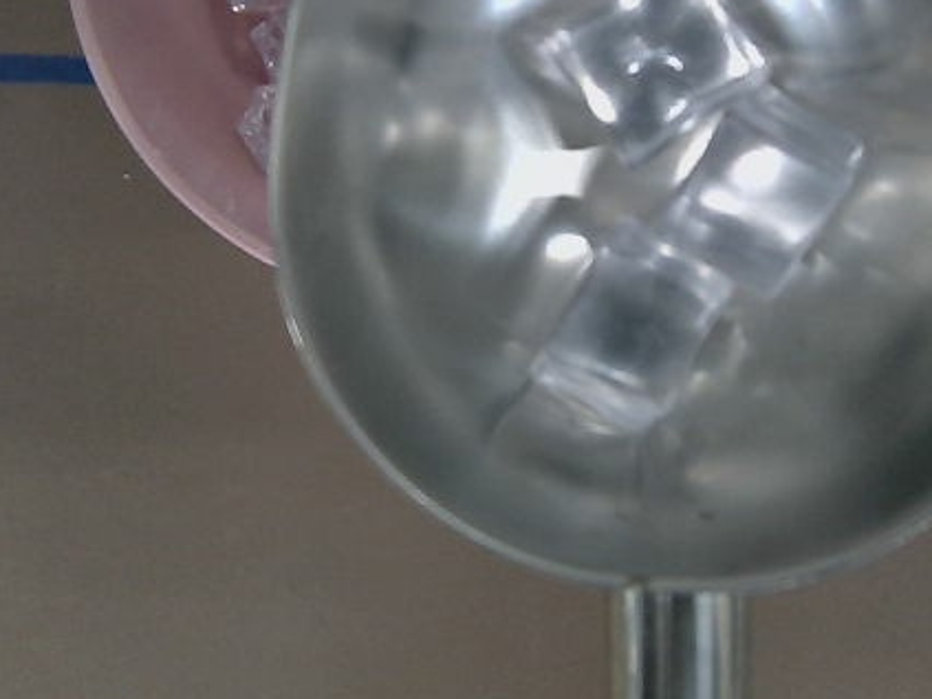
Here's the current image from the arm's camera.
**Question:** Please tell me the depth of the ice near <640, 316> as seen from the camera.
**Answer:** Measured from the camera, the ice near <640, 316> is 15 centimeters away.

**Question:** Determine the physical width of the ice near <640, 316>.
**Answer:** The true width of the ice near <640, 316> is 2 centimeters.

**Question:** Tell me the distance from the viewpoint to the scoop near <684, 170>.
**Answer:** The scoop near <684, 170> lies at roughly 16 centimeters from the camera.

